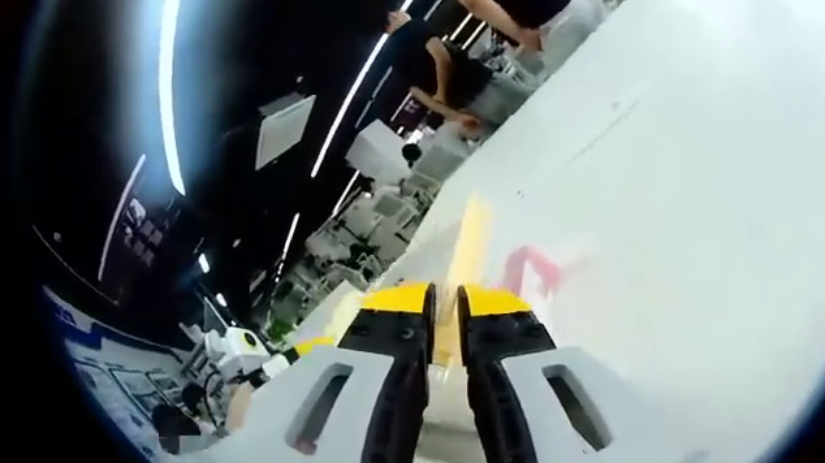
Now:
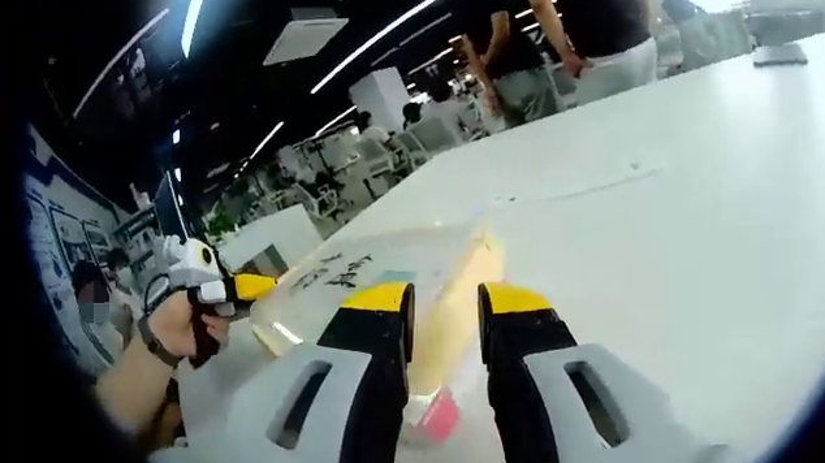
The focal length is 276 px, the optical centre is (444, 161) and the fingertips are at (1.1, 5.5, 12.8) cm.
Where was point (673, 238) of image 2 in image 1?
[678, 157]
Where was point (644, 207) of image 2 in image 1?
[639, 141]
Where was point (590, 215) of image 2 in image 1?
[591, 173]
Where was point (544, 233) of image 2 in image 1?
[556, 210]
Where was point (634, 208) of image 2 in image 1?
[630, 147]
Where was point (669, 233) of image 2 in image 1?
[672, 154]
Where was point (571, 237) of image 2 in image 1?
[582, 202]
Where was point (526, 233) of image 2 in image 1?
[540, 217]
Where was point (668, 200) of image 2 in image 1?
[659, 123]
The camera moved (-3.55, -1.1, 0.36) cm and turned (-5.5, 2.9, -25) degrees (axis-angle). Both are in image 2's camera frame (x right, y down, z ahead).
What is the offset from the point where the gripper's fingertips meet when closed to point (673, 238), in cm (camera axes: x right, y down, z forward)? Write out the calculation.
Match in image 1: (678, 157)
Lens distortion: too large to triangulate
Depth by eye ≈ 18.3 cm
Right of the camera ≈ 21.2 cm
Down from the camera ≈ 7.2 cm
From the fingertips = (right, down, depth) − fingertips = (21.2, 7.2, 18.3) − (1.1, 5.5, 12.8) = (20.1, 1.7, 5.5) cm
If I closed now, would that point be between the fingertips? no
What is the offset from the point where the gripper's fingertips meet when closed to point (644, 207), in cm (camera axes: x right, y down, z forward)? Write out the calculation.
Match in image 1: (639, 141)
Lens distortion: too large to triangulate
Depth by eye ≈ 24.8 cm
Right of the camera ≈ 22.5 cm
Down from the camera ≈ 5.2 cm
From the fingertips = (right, down, depth) − fingertips = (22.5, 5.2, 24.8) − (1.1, 5.5, 12.8) = (21.4, -0.3, 12.0) cm
If I closed now, would that point be between the fingertips? no
